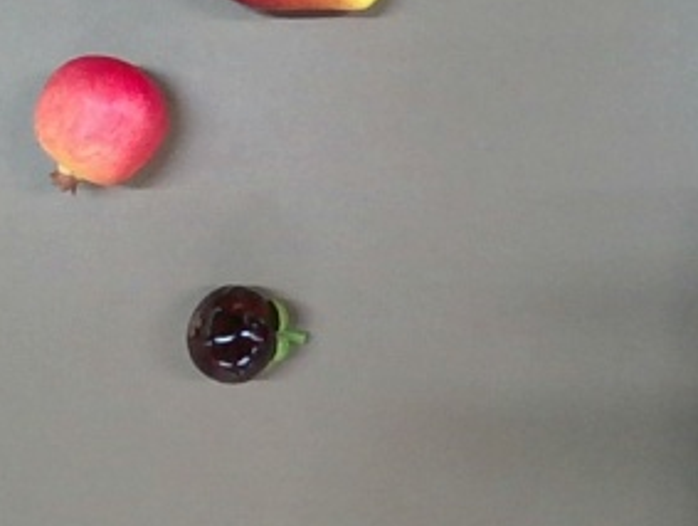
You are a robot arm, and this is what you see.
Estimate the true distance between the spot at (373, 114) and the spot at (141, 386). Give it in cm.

~23.9 centimeters

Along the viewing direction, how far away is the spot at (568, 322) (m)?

It's roughly 0.630 meters from the lens.

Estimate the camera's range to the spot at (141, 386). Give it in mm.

643 millimeters, roughly.

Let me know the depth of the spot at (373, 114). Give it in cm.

Depth: 62.0 centimeters.

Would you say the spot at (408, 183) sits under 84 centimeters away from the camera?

Yes.

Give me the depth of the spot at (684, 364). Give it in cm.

63.1 centimeters or so.

